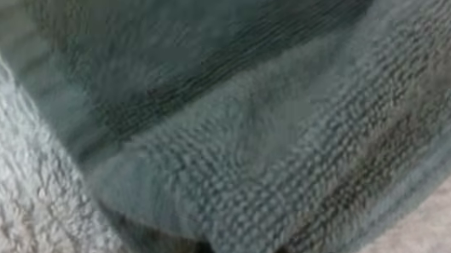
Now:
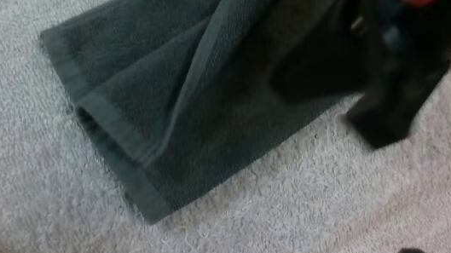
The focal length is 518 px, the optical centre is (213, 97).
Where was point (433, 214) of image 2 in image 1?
out of view
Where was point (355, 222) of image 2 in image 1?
out of view
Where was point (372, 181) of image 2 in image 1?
out of view
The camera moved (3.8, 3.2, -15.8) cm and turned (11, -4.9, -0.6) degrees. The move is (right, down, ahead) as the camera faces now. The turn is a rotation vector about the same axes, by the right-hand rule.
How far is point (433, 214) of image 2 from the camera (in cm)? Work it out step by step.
Same point in image 1: out of view, so can't triangulate
Estimated depth ~ 35.6 cm
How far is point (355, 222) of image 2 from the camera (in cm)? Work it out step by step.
Same point in image 1: out of view, so can't triangulate
Estimated depth ~ 33.7 cm
